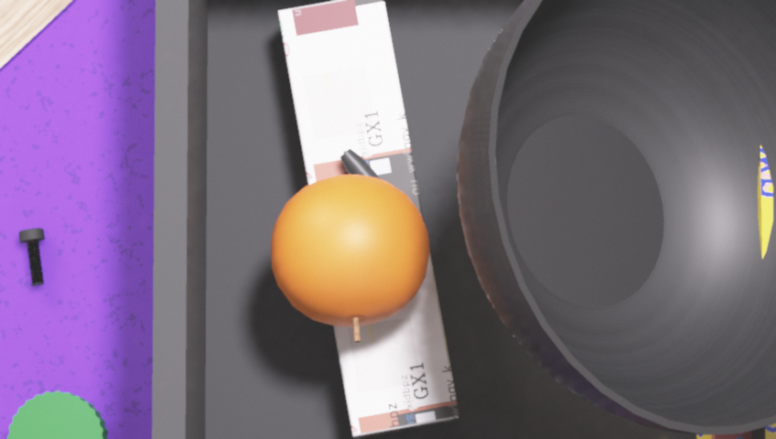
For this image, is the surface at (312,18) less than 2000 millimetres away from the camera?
Yep.
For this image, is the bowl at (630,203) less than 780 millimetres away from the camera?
Nope.
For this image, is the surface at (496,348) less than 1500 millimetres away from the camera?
Yep.
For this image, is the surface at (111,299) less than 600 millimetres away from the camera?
Nope.
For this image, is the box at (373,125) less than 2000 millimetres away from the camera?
Yep.
